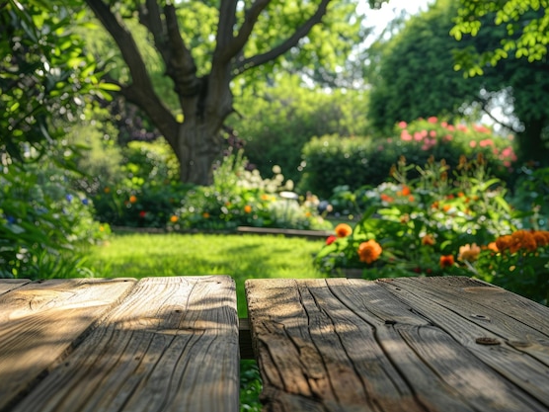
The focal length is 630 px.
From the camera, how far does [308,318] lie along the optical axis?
4.72 ft

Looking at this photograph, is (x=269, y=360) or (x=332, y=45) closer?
(x=269, y=360)

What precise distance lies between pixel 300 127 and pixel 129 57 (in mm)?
12748

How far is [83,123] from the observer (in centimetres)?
1230

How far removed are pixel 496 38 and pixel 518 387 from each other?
69.2 ft

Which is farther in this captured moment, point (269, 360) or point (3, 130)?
point (3, 130)

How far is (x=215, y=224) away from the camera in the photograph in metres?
9.61

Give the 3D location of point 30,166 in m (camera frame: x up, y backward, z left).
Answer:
(0.44, -7.09, 2.75)

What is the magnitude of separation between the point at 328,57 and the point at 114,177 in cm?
559

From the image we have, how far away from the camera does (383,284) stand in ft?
6.35

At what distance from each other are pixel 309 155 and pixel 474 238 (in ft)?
39.4

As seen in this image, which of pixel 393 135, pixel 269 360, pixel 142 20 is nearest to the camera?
pixel 269 360

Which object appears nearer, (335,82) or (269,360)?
(269,360)

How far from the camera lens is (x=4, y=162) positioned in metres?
8.05

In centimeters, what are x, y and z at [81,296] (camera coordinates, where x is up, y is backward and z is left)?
(-24, -170, 52)

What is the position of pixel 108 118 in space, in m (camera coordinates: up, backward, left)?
(2.76, -19.76, 5.23)

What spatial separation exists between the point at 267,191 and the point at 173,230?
3004 mm

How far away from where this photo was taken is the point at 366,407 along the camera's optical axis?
904 mm

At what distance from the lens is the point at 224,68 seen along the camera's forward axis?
10928 millimetres

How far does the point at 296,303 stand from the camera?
1595mm

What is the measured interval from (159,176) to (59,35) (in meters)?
10.1

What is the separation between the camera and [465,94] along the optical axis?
67.0 ft

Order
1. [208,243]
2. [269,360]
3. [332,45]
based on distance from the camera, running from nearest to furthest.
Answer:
1. [269,360]
2. [208,243]
3. [332,45]
